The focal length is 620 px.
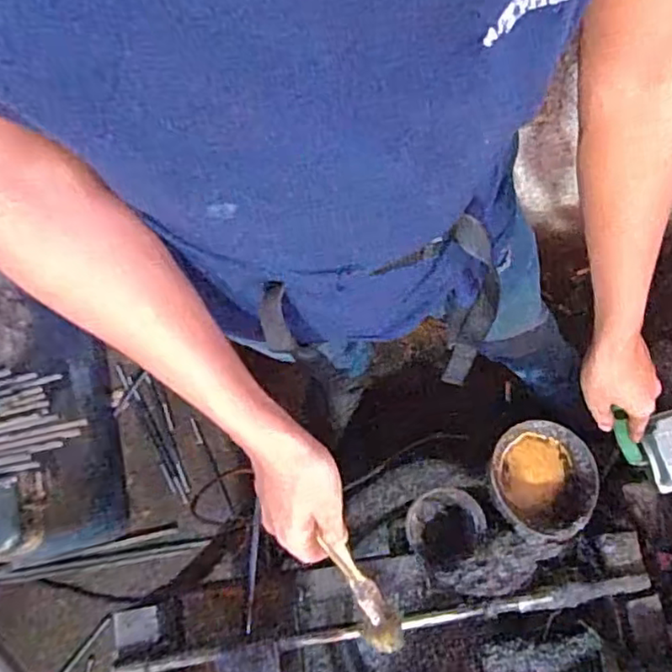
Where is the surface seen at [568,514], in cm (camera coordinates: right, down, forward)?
(26.3, 20.1, 63.9)

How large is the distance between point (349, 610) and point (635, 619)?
0.309 meters

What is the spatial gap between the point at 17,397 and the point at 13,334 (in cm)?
12.8

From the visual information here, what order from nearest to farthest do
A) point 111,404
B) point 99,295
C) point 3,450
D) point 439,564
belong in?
point 99,295, point 439,564, point 3,450, point 111,404

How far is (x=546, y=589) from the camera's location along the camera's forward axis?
0.575 meters

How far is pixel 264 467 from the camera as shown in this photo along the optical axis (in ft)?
1.588

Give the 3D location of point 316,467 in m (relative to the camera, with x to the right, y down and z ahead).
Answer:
(-0.008, 0.103, 0.480)

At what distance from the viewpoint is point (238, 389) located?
1.512ft

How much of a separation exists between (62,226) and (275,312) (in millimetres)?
132

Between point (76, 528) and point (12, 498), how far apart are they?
1.094 feet

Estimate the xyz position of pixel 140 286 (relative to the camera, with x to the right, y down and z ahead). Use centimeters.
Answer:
(-11.6, -2.9, 42.7)

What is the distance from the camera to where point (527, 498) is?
66.2 cm

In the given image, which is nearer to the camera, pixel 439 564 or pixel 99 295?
pixel 99 295

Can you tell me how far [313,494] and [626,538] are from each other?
13.50 inches

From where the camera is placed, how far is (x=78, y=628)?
4.313ft

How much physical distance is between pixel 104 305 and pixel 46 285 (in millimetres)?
32

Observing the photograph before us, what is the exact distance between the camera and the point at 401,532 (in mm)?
1141

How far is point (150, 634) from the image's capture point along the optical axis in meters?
0.628

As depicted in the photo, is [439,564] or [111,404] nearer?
[439,564]

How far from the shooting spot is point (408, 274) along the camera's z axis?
47.5cm

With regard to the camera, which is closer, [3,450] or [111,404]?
[3,450]

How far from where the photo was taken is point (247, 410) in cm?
46.0

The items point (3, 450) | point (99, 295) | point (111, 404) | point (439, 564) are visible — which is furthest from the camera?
point (111, 404)
